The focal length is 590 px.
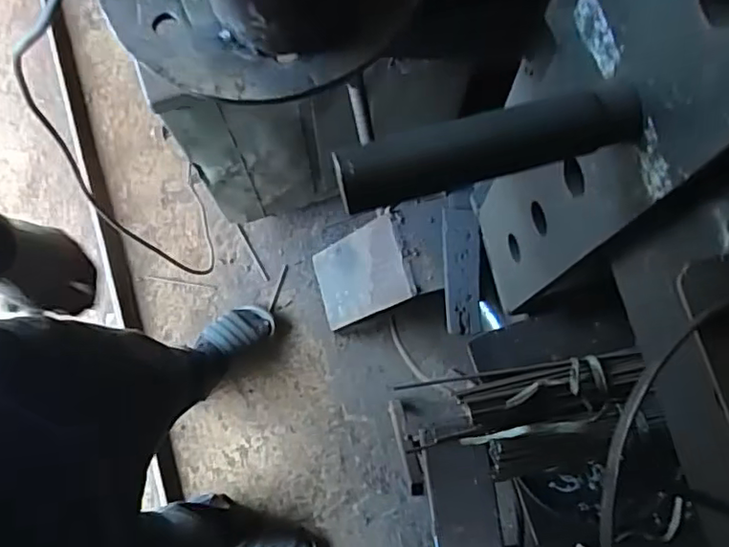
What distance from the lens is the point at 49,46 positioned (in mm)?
1347

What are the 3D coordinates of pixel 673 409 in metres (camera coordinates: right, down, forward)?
(0.382, 0.169, 0.736)

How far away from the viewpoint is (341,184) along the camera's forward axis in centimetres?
30.2

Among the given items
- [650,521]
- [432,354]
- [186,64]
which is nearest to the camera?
[186,64]

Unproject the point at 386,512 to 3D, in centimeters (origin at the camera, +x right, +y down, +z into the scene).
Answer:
(4.2, 44.7, 111.3)

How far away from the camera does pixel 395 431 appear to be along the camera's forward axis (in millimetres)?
1138

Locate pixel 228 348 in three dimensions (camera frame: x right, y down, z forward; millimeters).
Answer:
(-270, 149, 1177)

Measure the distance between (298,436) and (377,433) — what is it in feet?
0.504

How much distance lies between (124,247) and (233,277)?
0.821 feet

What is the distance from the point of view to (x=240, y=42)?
1.338 ft

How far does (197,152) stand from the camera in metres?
0.928

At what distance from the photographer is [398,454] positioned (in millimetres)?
1128

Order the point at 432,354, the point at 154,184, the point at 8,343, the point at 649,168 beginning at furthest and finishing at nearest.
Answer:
1. the point at 154,184
2. the point at 432,354
3. the point at 8,343
4. the point at 649,168

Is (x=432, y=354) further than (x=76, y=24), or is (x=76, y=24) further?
(x=76, y=24)

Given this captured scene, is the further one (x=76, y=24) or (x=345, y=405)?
(x=76, y=24)

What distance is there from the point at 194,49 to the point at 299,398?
2.834 feet

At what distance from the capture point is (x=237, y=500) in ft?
3.697

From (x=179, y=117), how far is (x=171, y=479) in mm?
723

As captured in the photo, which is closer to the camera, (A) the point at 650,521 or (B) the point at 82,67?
(A) the point at 650,521

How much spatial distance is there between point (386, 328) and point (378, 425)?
187mm

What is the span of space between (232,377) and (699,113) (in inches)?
41.33

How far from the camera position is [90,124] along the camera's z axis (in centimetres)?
135.3

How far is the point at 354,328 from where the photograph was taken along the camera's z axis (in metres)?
1.193
